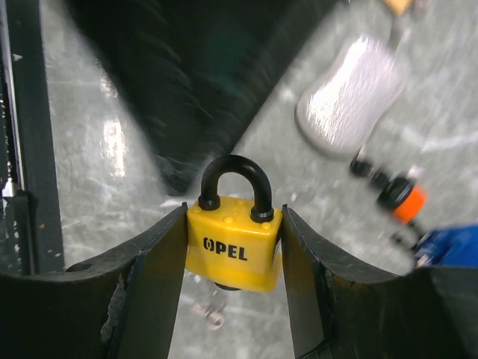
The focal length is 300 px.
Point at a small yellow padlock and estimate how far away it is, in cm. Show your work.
Location: (233, 232)
Edge pixels: (187, 222), (280, 224)
Size in pixels = √((280 - 187)² + (224 - 222)²) = 93 px
Real size ≈ 4.2 cm
Depth = focal length · real size / size in pixels = 300 · 4.2 / 93 = 13.5 cm
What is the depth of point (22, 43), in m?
0.311
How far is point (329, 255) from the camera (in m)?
0.085
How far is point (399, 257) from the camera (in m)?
0.364
